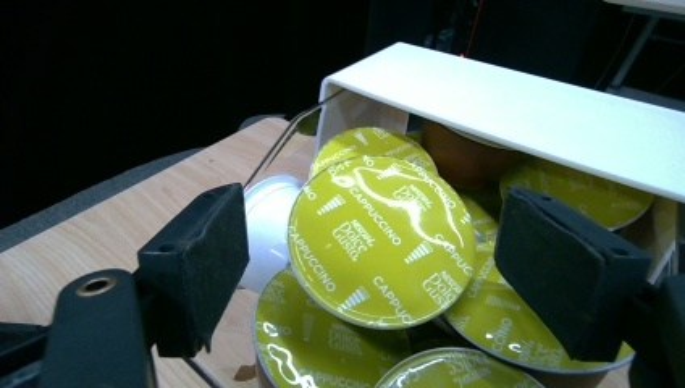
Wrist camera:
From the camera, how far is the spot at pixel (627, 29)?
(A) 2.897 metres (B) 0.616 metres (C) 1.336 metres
C
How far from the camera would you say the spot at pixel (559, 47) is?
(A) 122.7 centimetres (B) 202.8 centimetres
A
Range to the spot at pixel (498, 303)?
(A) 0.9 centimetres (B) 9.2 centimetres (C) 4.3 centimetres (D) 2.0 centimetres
B
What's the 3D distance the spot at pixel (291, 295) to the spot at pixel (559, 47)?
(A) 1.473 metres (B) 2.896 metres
A
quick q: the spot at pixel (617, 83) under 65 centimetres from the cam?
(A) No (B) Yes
A
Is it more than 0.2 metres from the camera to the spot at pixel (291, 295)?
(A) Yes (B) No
B
